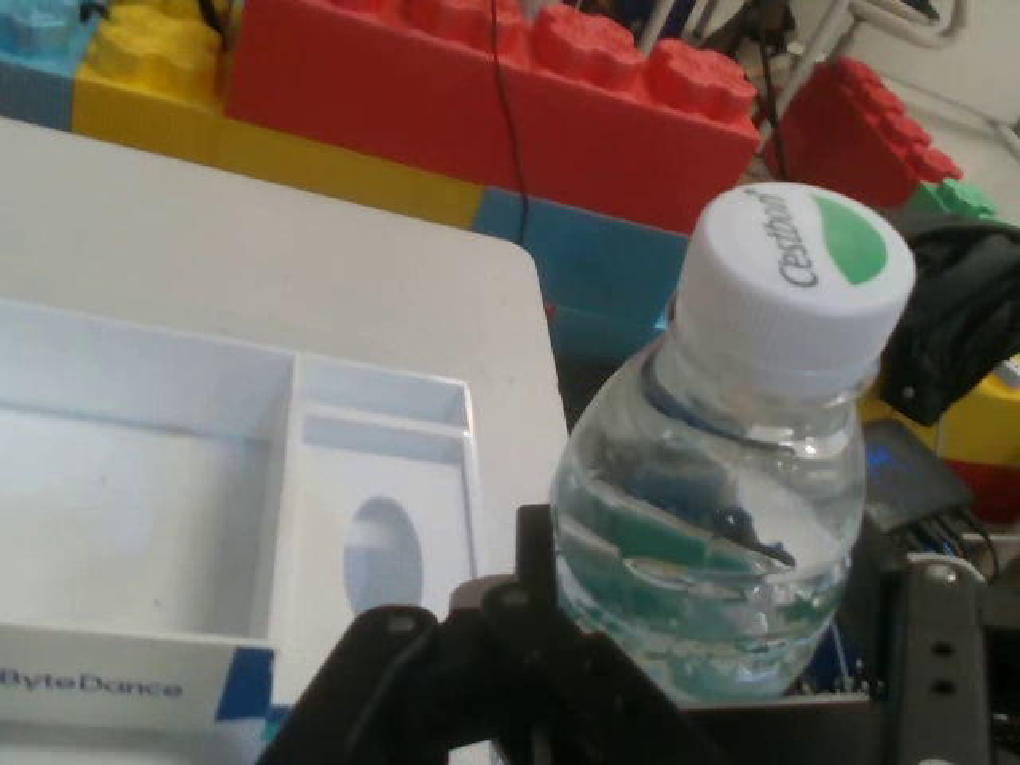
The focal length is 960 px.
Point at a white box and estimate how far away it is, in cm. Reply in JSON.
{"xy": [214, 498], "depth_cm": 56.2}
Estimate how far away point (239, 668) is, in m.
0.43
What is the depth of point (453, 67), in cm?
104.6
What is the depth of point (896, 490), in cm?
113.2
